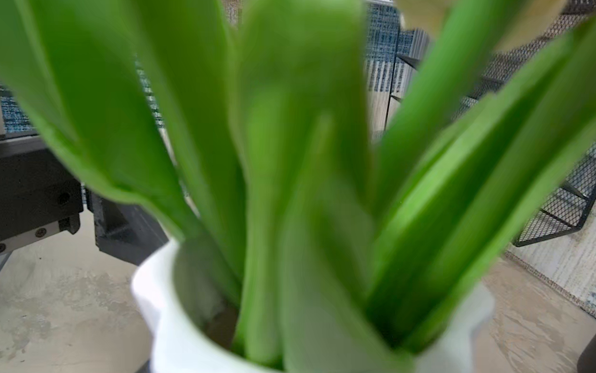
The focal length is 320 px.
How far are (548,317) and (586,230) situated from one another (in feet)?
0.459

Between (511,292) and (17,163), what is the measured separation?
543mm

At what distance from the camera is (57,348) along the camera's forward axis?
0.311 metres

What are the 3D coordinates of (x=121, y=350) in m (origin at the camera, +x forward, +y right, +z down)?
(0.317, -0.173, 0.151)

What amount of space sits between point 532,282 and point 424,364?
533mm

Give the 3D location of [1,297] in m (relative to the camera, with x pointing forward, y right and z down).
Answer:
(0.360, -0.330, 0.116)

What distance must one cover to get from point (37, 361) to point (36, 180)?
0.750 ft

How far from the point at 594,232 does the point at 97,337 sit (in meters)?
0.635

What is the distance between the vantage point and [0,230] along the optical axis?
170 millimetres

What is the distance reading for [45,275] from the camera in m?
0.395

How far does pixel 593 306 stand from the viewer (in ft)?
1.470

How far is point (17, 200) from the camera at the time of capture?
170 millimetres

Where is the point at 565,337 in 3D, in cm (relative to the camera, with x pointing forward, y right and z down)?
(38.5, 32.2, 17.0)

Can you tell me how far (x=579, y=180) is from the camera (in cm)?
44.2

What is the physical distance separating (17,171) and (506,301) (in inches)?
20.49

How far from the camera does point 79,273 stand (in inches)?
15.84

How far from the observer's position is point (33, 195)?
0.176 meters

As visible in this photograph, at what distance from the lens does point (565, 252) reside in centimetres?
48.1
